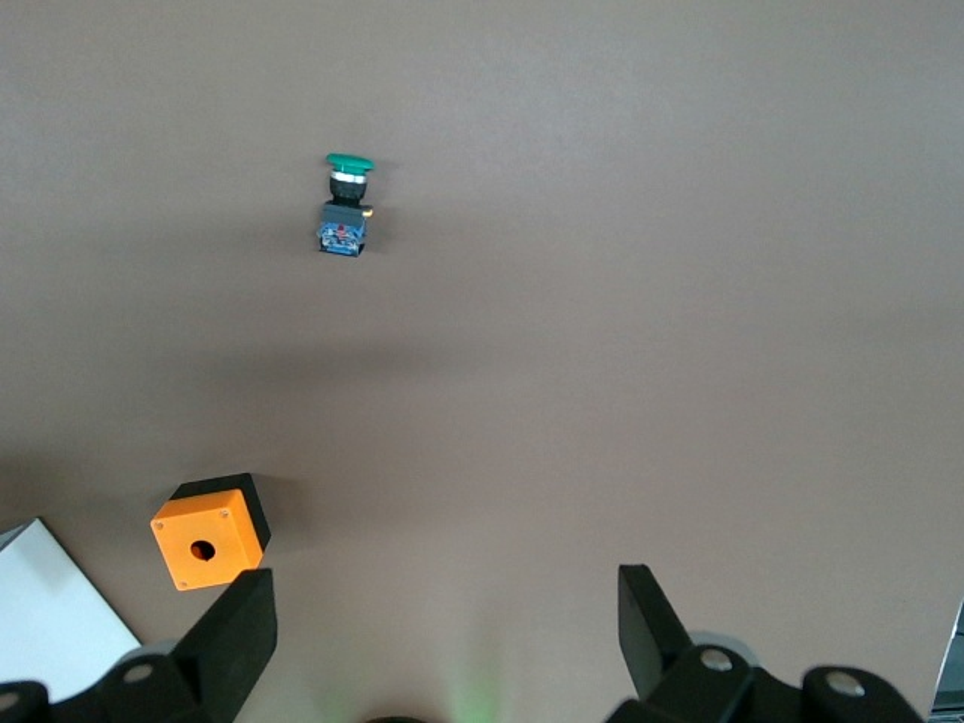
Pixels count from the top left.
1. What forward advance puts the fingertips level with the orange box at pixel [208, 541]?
13.6 inches
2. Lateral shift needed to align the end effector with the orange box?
9.2 inches left
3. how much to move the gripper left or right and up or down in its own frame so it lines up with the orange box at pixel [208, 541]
9.2 inches left; 5.5 inches down
